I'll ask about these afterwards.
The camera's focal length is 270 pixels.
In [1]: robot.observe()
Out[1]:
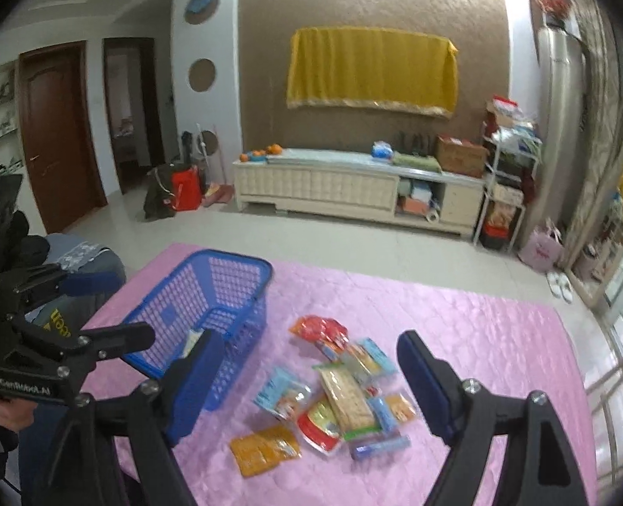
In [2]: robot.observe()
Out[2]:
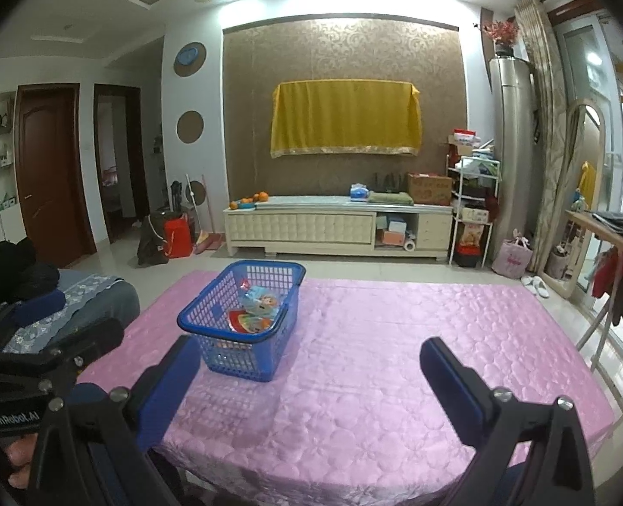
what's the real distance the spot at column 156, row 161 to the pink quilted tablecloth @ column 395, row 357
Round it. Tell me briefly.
3.6 meters

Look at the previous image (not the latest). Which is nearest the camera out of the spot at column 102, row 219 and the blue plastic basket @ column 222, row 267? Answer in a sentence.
It looks like the blue plastic basket @ column 222, row 267 is nearer.

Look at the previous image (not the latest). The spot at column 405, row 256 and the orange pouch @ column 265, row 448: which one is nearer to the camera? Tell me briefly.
Closer: the orange pouch @ column 265, row 448

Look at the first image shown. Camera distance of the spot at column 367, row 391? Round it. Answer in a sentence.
I'd estimate 0.3 meters.

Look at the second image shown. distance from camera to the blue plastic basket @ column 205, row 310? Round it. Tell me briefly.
0.5 meters or so.

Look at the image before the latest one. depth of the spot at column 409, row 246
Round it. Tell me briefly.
1.5 meters.

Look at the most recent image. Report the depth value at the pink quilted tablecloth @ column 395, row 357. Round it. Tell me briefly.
0.5 meters or so.

